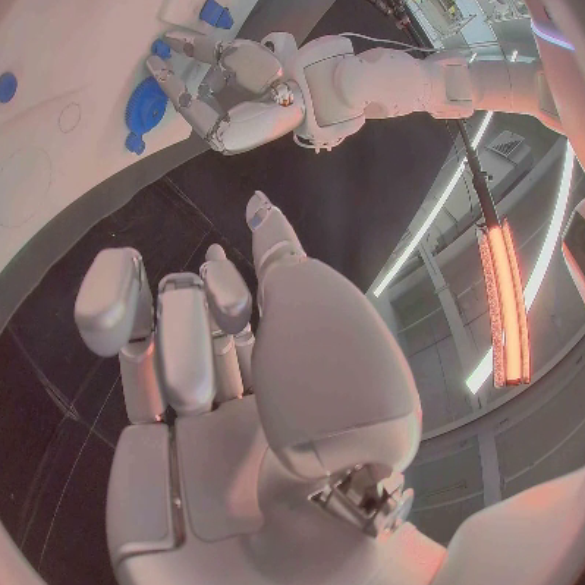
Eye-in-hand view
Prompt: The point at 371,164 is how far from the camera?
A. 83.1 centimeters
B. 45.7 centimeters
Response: A.

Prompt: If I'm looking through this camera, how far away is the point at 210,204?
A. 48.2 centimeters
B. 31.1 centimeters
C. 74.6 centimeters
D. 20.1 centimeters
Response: C.

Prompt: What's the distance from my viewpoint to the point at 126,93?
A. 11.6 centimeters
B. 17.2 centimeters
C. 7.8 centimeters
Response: A.

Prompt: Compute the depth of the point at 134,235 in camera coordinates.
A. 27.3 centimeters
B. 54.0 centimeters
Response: B.

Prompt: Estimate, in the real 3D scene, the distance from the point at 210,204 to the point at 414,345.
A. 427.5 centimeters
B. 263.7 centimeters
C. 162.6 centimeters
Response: B.

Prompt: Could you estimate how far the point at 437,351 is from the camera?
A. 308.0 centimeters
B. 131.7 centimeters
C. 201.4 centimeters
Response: C.

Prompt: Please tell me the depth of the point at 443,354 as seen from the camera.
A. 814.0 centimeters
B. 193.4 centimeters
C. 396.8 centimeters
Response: B.

